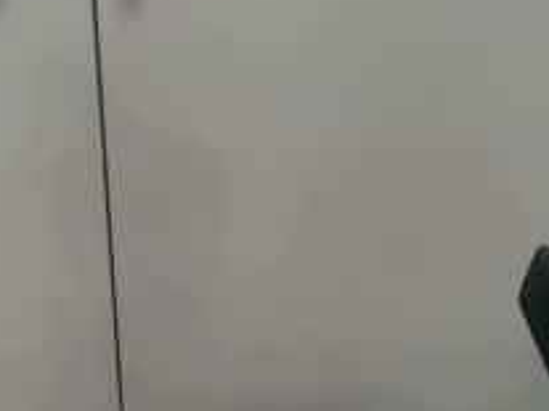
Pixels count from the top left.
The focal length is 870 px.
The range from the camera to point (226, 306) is 68 centimeters.
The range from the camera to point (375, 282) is 68 centimeters.
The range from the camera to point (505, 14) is 56 centimeters.
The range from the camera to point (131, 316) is 67 centimeters.
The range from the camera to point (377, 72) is 57 centimeters.
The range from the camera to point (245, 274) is 66 centimeters.
